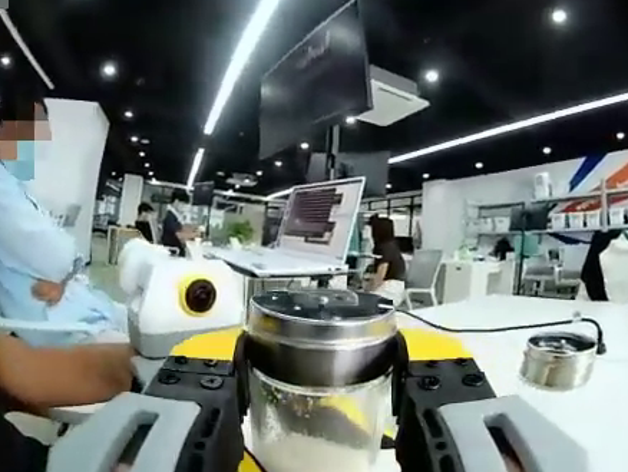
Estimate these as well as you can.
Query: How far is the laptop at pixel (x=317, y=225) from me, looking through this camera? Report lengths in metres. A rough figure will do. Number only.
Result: 0.9
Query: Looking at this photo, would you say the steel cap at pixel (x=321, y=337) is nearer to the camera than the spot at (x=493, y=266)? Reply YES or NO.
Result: YES
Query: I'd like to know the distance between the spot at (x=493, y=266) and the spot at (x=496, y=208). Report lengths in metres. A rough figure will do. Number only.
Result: 1.9
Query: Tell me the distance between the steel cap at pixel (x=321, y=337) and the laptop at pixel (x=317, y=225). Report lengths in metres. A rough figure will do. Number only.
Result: 0.8
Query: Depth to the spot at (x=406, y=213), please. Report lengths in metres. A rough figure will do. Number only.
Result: 5.7
